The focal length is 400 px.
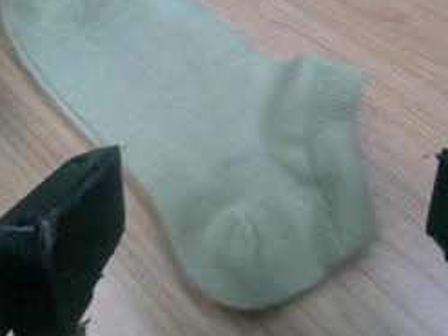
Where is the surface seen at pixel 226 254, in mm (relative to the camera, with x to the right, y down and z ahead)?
(1, 31, 144)

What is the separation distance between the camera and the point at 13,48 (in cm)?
18.5

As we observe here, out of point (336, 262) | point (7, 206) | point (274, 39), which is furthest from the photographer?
point (274, 39)

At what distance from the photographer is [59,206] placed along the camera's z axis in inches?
2.68

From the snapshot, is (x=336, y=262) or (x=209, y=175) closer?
(x=336, y=262)

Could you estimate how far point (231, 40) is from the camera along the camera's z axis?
0.181 m

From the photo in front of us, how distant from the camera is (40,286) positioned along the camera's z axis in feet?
0.217

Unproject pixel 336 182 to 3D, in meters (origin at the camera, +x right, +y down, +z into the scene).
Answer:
(0.040, 0.005, 0.139)

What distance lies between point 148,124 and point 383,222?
102mm

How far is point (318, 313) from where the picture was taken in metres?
0.136

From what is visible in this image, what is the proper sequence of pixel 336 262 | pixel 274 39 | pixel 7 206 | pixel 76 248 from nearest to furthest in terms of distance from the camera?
pixel 76 248 → pixel 336 262 → pixel 7 206 → pixel 274 39

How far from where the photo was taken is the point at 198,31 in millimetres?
181

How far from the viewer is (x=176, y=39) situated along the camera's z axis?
181mm

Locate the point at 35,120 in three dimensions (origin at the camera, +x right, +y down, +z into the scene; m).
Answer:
(-0.080, -0.020, 0.170)

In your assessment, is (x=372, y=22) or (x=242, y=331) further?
(x=372, y=22)

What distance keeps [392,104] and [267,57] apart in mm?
59

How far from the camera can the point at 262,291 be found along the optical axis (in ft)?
0.451

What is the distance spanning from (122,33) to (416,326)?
171 mm

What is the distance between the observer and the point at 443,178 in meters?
0.089

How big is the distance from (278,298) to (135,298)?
50mm

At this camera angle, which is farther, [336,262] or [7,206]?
[7,206]

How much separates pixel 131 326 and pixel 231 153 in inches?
2.85

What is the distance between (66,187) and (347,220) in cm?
9.6
